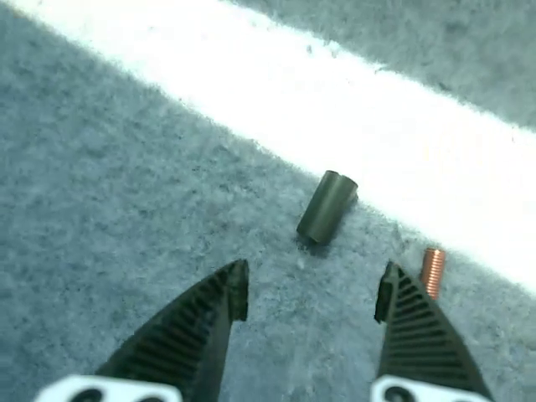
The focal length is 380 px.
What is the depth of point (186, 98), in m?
0.202
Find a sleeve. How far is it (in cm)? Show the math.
Position in the image: (328, 208)
Endpoints: (311, 240), (345, 176)
Size in pixels = √((345 - 311)² + (240 - 176)²) = 72 px
Actual size ≈ 3.4 cm
Distance = focal length · actual size / size in pixels = 380 · 3.4 / 72 = 17.9 cm
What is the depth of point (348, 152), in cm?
19.2
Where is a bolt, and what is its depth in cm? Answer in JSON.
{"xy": [431, 273], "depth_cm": 17.8}
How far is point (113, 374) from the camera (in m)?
0.077
